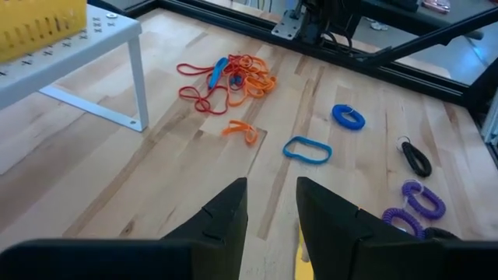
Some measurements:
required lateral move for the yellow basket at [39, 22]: left
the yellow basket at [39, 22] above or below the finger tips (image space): above
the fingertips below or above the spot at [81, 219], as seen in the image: above
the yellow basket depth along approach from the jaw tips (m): 0.082
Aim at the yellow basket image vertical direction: up
